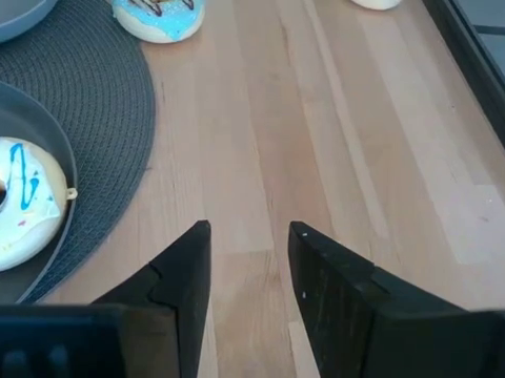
Prompt: Along the image's horizontal axis, which side of the white-iced donut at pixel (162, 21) do the jaws fall on?
Response: right

Prompt: Advancing 9cm: do the gripper fingertips pass the white-iced donut? Yes or no?
Response: no

Prompt: To move toward the white-iced donut, should the gripper go up or down in the image?
Response: up

